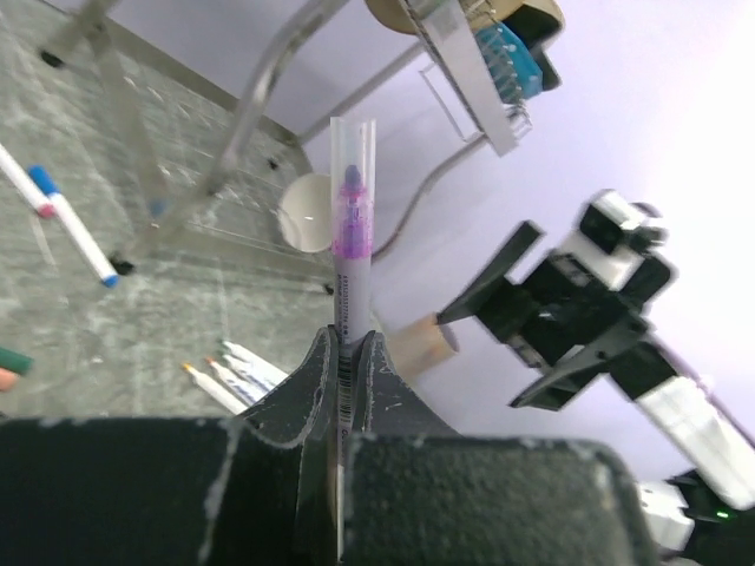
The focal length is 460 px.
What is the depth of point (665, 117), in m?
0.745
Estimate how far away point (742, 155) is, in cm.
70.4
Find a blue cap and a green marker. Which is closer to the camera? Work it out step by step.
Blue cap: pixel (38, 173), depth ≈ 39.4 cm
Green marker: pixel (19, 368), depth ≈ 30.4 cm
Comparison: 30.4 < 39.4
Closer: green marker
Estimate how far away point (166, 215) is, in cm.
39.8
